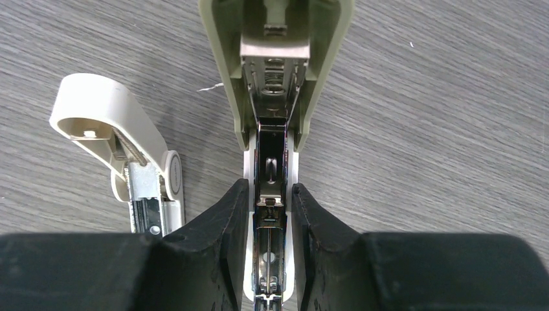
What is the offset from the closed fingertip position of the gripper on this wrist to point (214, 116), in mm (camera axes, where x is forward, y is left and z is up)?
(7, 31, 39)

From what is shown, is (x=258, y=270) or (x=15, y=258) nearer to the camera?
(x=15, y=258)

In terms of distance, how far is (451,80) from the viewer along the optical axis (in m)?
0.168

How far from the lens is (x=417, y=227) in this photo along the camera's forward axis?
178 millimetres

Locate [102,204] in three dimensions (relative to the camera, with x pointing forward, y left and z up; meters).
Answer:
(0.156, 0.098, -0.027)

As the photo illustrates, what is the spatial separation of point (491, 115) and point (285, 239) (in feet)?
0.492

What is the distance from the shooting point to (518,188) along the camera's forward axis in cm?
18.2

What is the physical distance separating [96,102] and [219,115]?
0.075 m

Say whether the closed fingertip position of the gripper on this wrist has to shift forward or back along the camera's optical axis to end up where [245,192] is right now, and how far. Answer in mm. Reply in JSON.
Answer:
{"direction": "back", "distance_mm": 24}

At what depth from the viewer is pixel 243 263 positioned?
0.118 m

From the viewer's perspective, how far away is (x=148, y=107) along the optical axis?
6.00 inches

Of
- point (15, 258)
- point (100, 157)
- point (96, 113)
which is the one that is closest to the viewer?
point (15, 258)

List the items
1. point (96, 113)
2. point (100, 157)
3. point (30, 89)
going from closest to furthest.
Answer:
point (96, 113), point (100, 157), point (30, 89)

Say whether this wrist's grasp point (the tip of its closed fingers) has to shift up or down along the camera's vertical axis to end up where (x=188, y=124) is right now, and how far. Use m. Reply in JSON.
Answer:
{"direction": "up", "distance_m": 0.034}

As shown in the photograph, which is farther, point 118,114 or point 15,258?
point 118,114

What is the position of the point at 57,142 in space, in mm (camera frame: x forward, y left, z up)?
(150, 118, 8)

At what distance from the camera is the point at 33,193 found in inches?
5.97

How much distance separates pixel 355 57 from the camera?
0.160 metres

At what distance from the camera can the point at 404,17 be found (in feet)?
0.527

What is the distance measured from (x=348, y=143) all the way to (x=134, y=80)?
12.5 cm

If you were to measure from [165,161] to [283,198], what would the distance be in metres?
0.060

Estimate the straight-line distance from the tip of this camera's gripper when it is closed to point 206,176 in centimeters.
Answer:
3.9

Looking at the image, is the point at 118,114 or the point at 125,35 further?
the point at 125,35

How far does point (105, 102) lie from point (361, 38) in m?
0.135

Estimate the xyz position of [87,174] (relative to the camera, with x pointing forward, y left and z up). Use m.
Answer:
(0.153, 0.105, -0.010)

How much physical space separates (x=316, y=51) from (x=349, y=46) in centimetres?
10.3

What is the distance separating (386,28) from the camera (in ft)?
0.526
